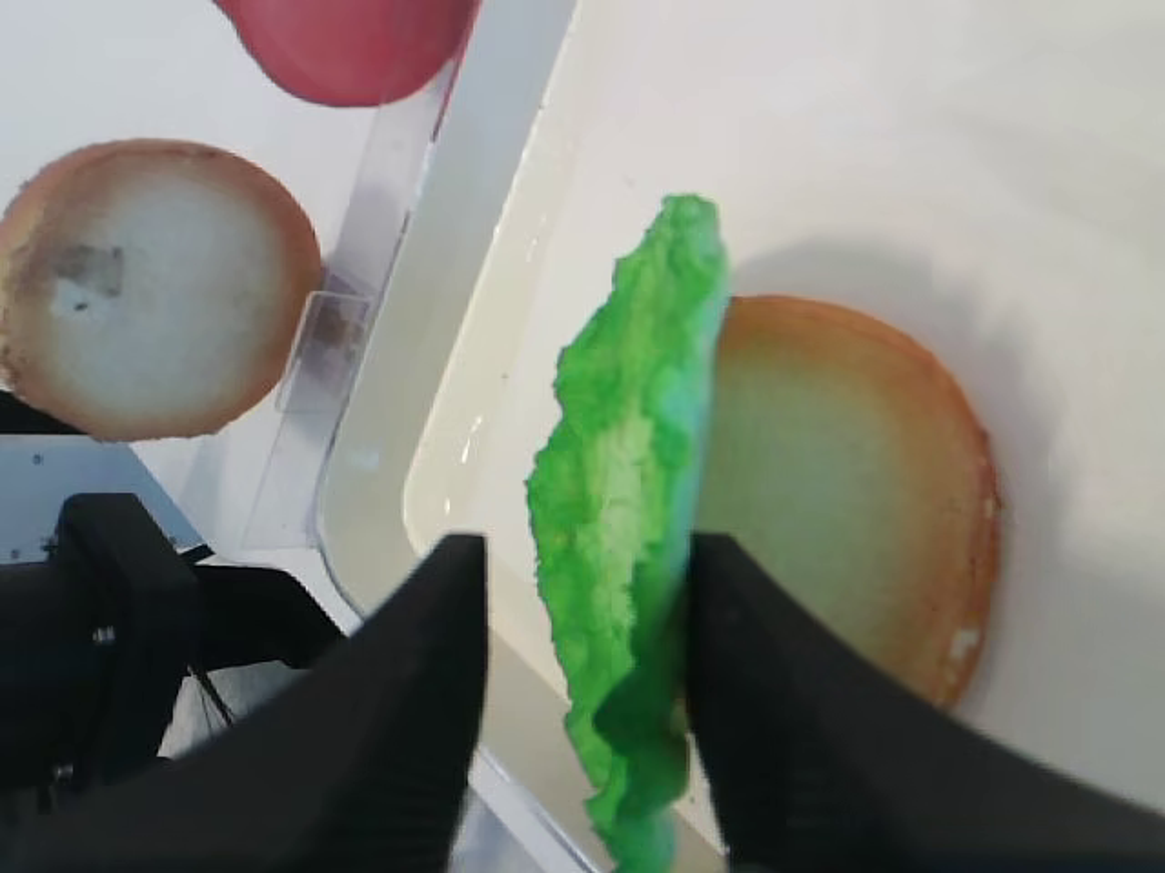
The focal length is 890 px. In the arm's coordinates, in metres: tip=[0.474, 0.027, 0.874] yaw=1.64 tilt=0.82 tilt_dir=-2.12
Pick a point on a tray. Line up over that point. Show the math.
Tray: pixel (932, 164)
Spot straight below the gripper: (584, 590)
Offset right in the picture ~ 0.018 m
Offset up in the picture ~ 0.079 m
Picture right, in the arm's axes = (cos(yaw), sin(yaw)) = (cos(1.64), sin(1.64)) = (-0.069, 0.998)
Picture up, in the arm's axes = (-sin(yaw), cos(yaw)) = (-0.998, -0.069)
Move = offset right * picture right + offset up * picture up = 0.018 * (-0.069, 0.998) + 0.079 * (-0.998, -0.069) = (-0.080, 0.013) m
New position = tip + move = (0.474, 0.027) + (-0.080, 0.013) = (0.394, 0.040) m
Length of the move = sqrt((-0.080)**2 + 0.013**2) = 0.081 m
Lined up before moving (within 0.02 m)? 0.081 >= 0.02, so no
